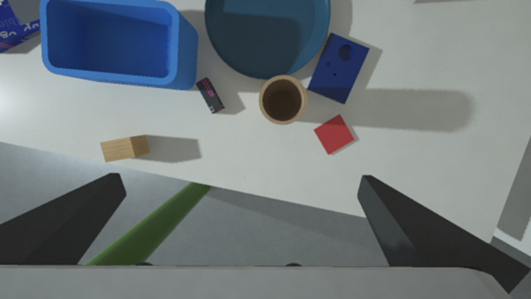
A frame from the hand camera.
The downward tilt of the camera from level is 81 deg.
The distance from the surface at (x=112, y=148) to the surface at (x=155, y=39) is 17.7 cm.
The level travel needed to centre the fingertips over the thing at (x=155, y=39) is 23.8 cm.
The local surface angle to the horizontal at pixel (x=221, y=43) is 23 deg.
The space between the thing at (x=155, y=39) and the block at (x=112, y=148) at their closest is 7.7 cm.
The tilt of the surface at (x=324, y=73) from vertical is 90 deg.
